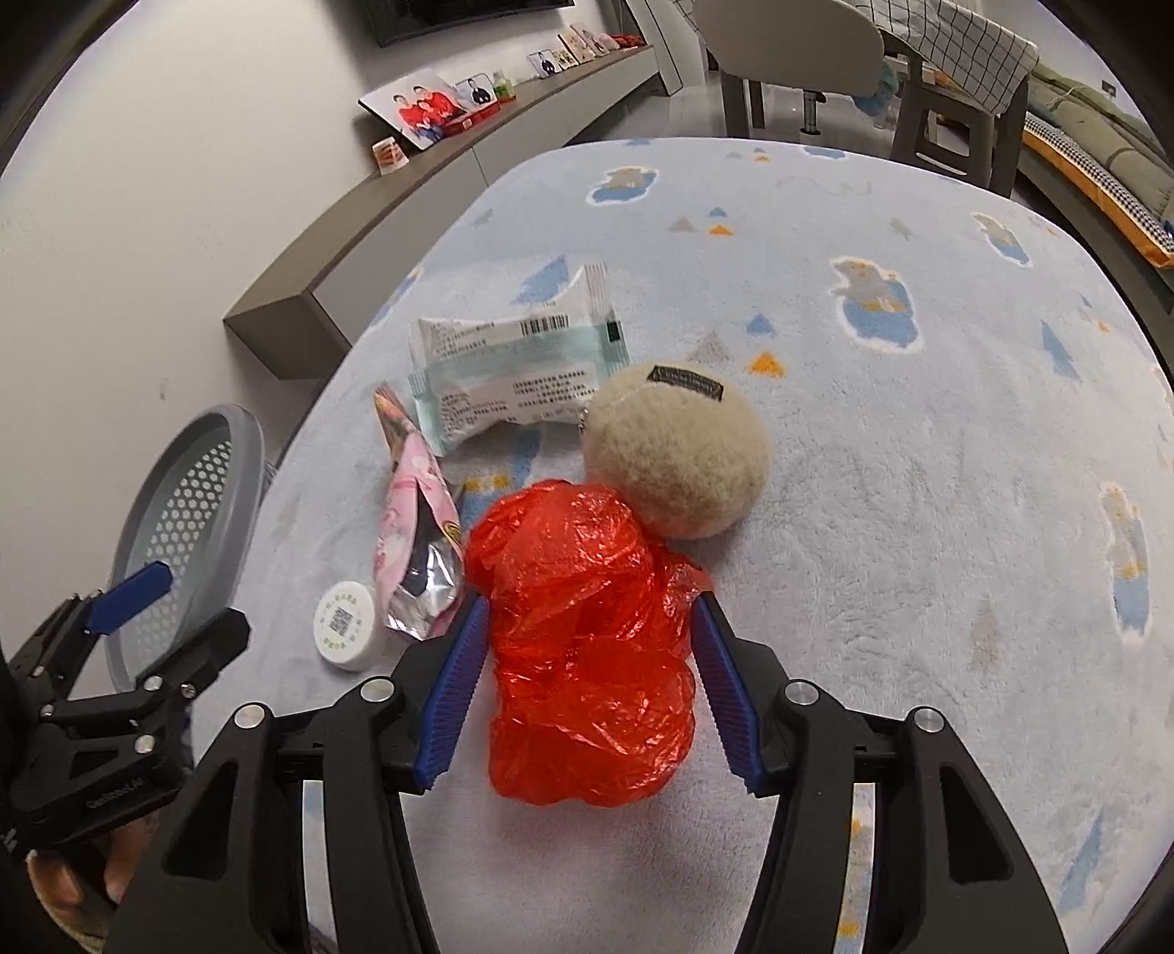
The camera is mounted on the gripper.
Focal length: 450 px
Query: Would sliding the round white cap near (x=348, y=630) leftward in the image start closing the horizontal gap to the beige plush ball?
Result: no
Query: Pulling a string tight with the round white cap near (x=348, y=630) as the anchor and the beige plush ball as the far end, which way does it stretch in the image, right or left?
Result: right
